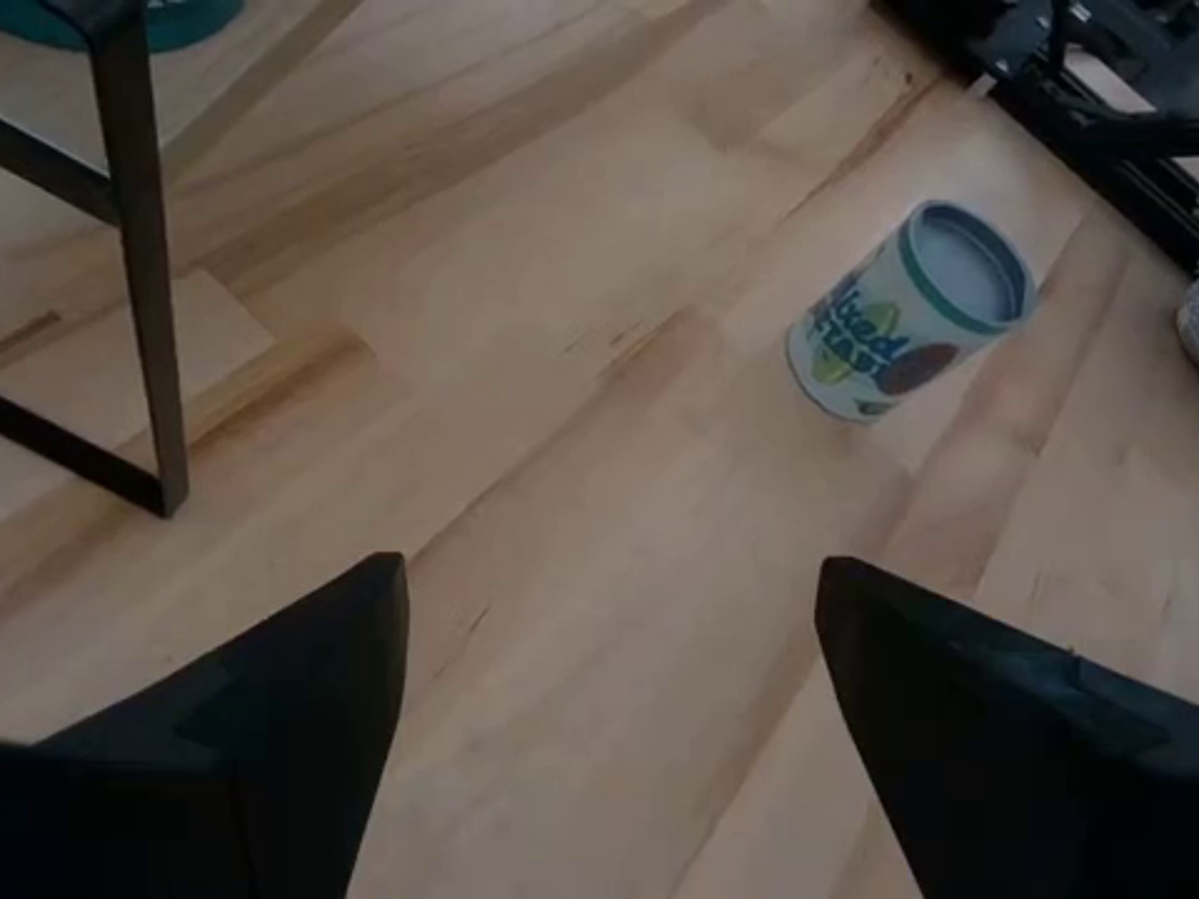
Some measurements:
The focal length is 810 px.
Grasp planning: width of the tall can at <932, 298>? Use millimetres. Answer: Looks like 58 mm.
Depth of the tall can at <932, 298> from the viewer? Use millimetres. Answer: I'd say 320 mm.
